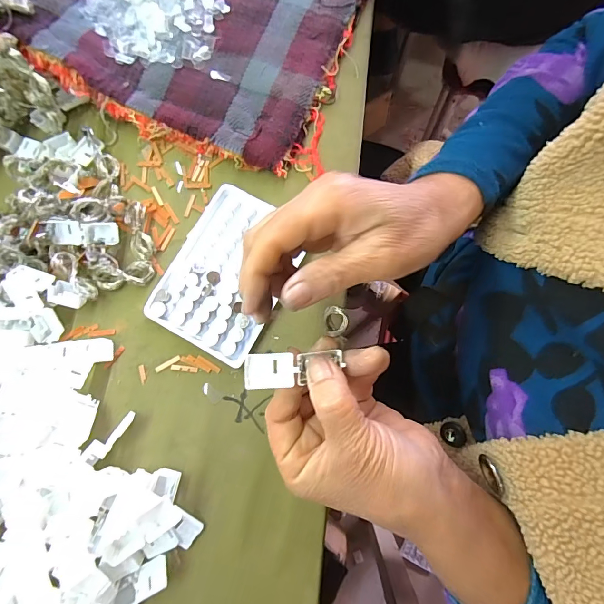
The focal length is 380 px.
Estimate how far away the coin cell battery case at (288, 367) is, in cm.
21.3
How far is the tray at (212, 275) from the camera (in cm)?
31.2
